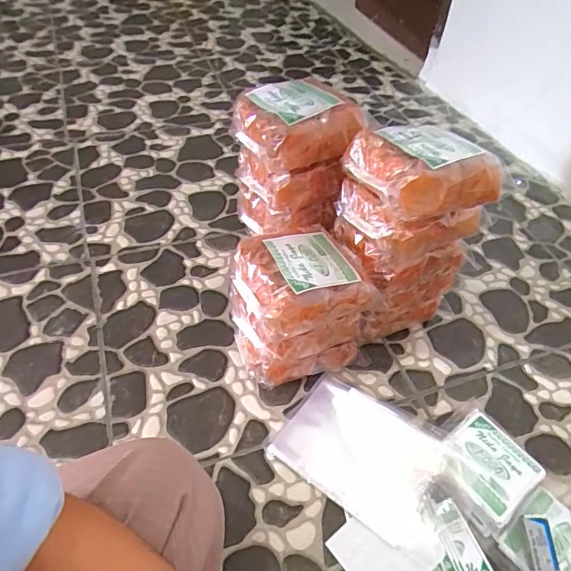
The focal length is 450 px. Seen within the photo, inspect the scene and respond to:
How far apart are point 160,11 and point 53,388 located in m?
1.06

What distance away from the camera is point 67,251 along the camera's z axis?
0.74 meters

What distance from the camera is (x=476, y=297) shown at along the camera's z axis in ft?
2.43

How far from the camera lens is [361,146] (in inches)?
19.80

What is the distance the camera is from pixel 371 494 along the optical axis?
52.7 centimetres

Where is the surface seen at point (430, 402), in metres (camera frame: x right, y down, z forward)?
(0.199, 0.160, 0.622)

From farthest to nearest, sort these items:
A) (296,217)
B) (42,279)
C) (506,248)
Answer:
(506,248), (42,279), (296,217)

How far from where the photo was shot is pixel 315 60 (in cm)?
120.4

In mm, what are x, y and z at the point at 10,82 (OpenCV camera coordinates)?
(-596, -440, 987)

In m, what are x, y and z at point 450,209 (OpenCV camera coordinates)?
(0.181, -0.084, 0.499)

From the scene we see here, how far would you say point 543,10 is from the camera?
0.88 metres

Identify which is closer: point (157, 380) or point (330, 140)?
point (330, 140)

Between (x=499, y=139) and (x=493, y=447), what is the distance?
76.6cm

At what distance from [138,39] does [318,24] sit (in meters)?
0.52

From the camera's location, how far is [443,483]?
20.30 inches

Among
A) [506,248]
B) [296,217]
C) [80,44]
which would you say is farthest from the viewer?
[80,44]

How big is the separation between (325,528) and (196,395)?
22.6 centimetres

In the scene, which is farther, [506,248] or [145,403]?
[506,248]

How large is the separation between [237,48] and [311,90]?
0.77m

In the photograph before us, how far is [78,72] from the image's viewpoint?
104.4 cm

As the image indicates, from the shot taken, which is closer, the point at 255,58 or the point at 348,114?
the point at 348,114

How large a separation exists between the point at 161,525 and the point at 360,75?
3.814 ft

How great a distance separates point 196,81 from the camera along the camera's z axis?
3.630 feet
